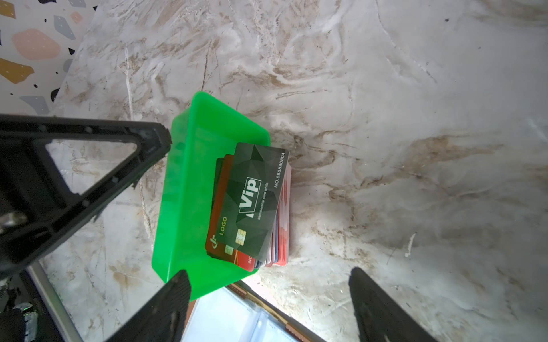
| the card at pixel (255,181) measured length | 81 mm. |
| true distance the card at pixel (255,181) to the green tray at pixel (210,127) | 57 mm. |
